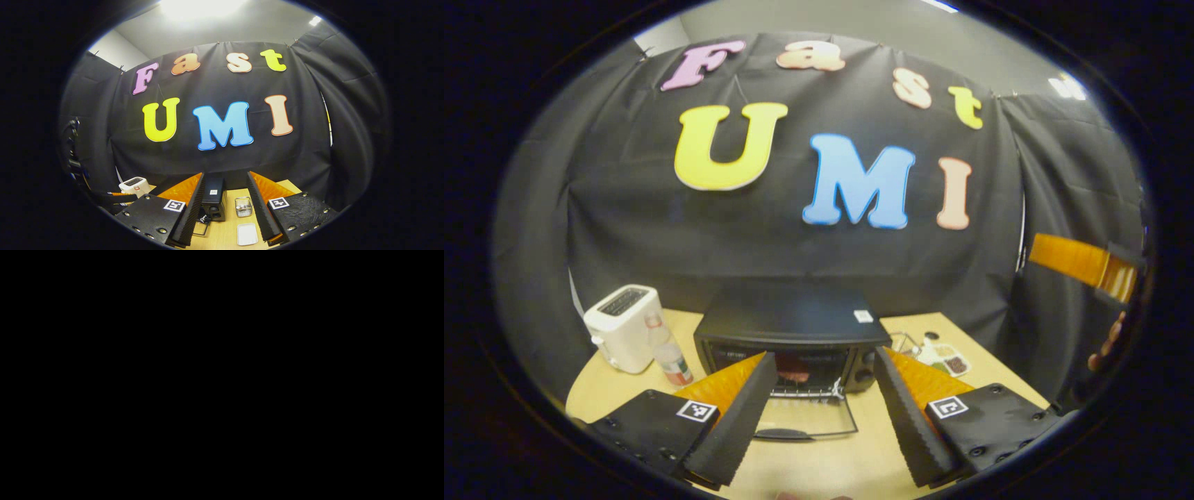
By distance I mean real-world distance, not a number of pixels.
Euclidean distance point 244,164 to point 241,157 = 2.2 inches.
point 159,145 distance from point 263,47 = 50.2 inches.
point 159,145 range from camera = 26.2 inches.
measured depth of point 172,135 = 26.3 inches.
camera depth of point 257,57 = 27.9 inches.
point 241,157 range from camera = 26.1 inches.
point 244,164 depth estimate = 25.9 inches.
